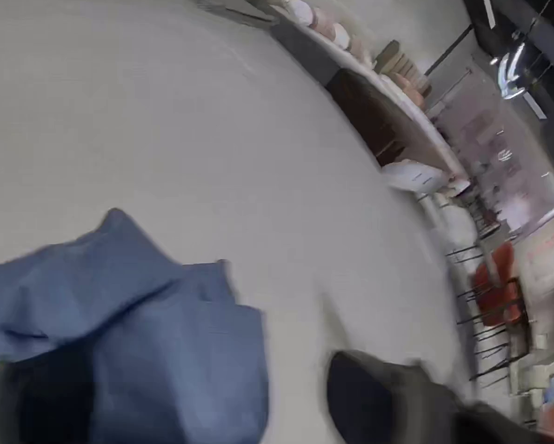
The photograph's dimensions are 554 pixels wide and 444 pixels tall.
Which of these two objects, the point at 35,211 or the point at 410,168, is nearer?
the point at 35,211

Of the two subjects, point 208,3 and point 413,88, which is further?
point 413,88

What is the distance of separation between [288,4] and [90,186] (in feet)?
9.248

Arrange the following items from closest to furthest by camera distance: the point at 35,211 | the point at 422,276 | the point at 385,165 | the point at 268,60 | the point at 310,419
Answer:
the point at 35,211, the point at 310,419, the point at 422,276, the point at 268,60, the point at 385,165

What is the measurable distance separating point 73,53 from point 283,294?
41.0cm

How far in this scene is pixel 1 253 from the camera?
0.108 metres

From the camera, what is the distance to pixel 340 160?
0.501 metres

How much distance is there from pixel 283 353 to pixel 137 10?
70.7 centimetres

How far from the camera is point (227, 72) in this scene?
0.431 metres

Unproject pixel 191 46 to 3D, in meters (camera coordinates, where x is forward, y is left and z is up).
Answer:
(0.420, 0.145, 0.342)

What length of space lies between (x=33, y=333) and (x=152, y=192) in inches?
6.58

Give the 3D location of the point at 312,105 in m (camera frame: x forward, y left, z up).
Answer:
(0.589, -0.094, 0.272)

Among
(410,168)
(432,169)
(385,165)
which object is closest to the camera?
(385,165)

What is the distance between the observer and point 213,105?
0.342 metres

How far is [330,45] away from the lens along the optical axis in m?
1.912

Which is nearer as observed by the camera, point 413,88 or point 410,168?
point 410,168

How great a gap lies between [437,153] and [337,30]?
1.610 metres

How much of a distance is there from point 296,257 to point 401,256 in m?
0.290

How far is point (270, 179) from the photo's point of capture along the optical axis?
0.328 m

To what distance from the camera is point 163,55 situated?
34.8cm

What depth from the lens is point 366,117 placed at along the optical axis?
151.0cm

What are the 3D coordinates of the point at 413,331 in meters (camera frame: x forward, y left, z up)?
(0.385, -0.235, -0.173)

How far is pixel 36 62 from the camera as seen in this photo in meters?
0.193
